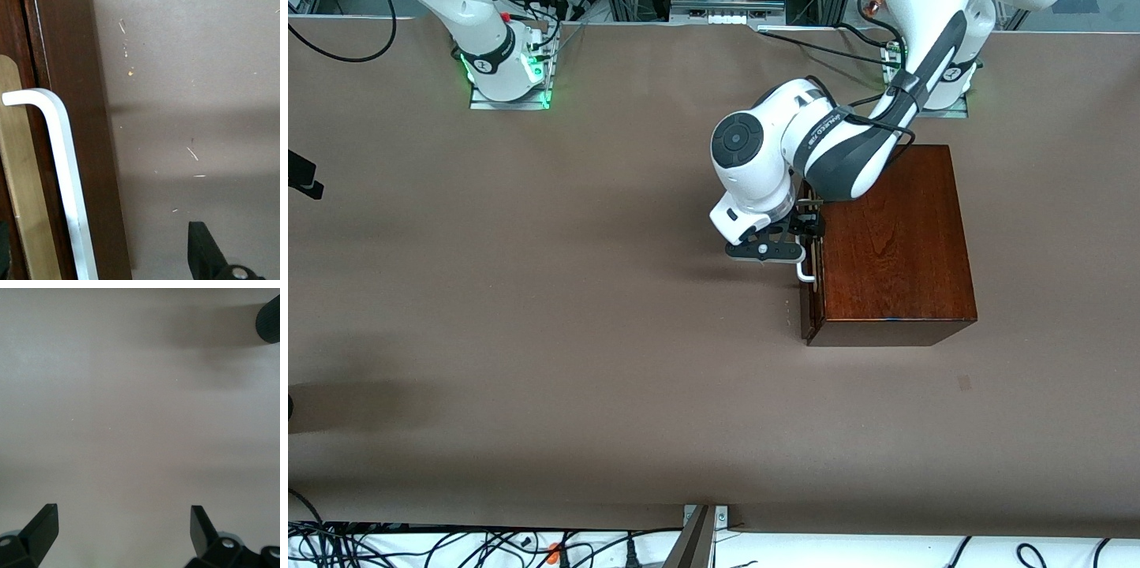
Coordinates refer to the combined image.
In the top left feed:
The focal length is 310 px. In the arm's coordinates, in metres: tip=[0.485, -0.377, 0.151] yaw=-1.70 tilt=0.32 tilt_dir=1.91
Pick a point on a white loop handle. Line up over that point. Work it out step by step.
White loop handle: at (64, 181)
Where the gripper would land: (151, 139)
Offset right in the image ≈ -0.022 m
Offset up in the image ≈ 0.022 m (measured in the arm's xy plane; from this camera angle, the point appears below the landing spot)
Image right, in the arm's axes = (cos(yaw), sin(yaw)) = (cos(-1.70), sin(-1.70)) = (-0.129, -0.992)
Image up, in the arm's axes = (-sin(yaw), cos(yaw)) = (0.992, -0.129)
Move = offset right × image right + offset up × image up = -0.022 × (-0.129, -0.992) + 0.022 × (0.992, -0.129) = (0.025, 0.019) m
Goal = tip + move = (0.485, -0.377) + (0.025, 0.019) = (0.510, -0.358) m
Length of the move = √(0.025² + 0.019²) = 0.031 m
Lined up to begin with (within 0.02 m)? 0.031 ≥ 0.02, so no
